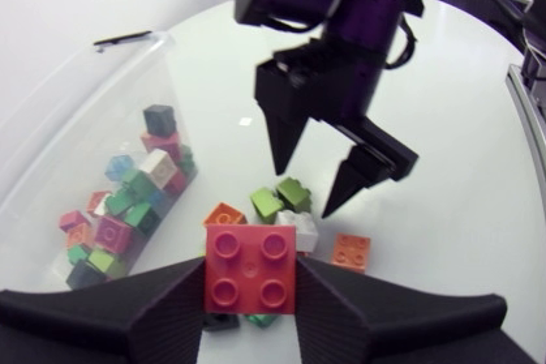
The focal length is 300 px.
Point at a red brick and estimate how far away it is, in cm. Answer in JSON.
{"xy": [250, 265], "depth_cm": 10.2}
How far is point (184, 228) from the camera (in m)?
0.325
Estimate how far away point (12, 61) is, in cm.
43.1
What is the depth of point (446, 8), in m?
0.563
